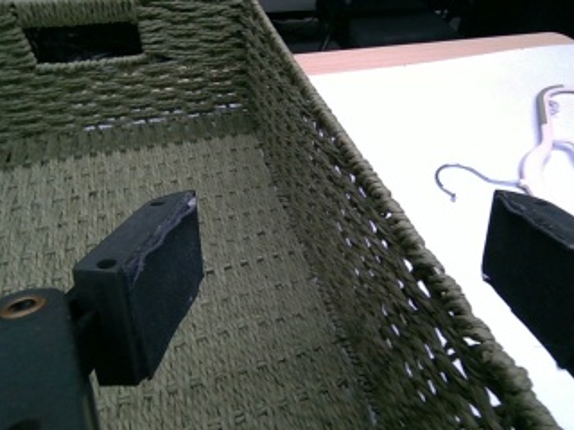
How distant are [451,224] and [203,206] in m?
0.201

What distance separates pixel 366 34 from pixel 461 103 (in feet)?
2.553

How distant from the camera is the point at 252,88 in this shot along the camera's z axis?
0.359 meters

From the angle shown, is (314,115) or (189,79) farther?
(189,79)

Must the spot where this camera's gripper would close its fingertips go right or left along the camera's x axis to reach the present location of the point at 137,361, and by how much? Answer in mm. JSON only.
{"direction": "left", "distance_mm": 42}

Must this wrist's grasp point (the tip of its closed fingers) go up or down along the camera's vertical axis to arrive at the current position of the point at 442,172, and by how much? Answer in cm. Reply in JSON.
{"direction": "up", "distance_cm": 3.5}

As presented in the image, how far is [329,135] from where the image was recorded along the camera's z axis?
0.197 meters

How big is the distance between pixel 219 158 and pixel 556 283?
0.307 meters

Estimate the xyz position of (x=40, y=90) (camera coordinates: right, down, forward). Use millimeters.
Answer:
(-203, -103, 337)

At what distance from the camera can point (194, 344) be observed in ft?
0.766

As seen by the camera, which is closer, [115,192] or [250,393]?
[250,393]

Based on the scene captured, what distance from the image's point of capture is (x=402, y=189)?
0.339m

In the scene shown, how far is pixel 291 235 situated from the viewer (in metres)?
0.292

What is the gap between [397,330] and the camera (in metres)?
0.164

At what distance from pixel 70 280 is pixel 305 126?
18.1 centimetres

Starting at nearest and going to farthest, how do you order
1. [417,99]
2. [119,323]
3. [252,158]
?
[119,323]
[252,158]
[417,99]

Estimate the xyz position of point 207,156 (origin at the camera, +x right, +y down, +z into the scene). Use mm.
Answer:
(-70, -52, 355)

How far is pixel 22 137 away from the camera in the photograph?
36.2cm

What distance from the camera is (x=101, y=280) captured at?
0.073m

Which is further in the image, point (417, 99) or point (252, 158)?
point (417, 99)

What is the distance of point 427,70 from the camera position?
497 mm

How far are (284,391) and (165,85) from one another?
0.930 feet

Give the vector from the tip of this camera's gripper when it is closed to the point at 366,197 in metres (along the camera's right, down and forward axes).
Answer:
(0.022, -0.003, 0.065)

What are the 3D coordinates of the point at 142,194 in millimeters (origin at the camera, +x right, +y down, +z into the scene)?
(-114, -16, 320)

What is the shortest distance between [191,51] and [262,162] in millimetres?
115

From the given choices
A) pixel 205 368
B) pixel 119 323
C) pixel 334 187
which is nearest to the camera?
pixel 119 323

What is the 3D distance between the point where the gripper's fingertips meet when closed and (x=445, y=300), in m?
0.057
